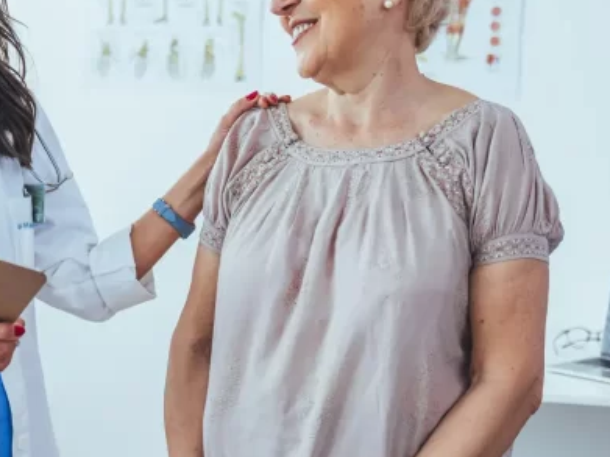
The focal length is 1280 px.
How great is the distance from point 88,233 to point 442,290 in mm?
790

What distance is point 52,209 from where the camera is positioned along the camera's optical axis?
1.99m

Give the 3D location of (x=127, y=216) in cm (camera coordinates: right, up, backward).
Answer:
(-47, 3, -332)

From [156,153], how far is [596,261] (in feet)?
3.63

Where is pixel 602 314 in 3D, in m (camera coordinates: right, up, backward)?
(0.70, -0.20, -3.15)

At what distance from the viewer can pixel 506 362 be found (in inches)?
56.1

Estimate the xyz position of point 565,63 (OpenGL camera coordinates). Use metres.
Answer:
(0.61, 0.39, -3.10)

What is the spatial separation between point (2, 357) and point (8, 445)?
182 mm

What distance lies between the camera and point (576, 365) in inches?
112

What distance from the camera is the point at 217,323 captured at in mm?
1513

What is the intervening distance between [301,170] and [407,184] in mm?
131

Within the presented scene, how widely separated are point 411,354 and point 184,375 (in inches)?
13.3

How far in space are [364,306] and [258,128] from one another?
11.7 inches

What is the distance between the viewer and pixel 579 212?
3.13m

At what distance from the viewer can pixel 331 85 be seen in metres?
1.52

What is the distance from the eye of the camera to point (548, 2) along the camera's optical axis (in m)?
3.09

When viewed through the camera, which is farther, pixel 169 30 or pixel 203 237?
pixel 169 30

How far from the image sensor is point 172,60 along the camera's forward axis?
3.24m

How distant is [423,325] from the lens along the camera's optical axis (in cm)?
140

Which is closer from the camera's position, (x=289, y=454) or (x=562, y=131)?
(x=289, y=454)

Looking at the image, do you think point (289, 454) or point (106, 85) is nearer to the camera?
point (289, 454)
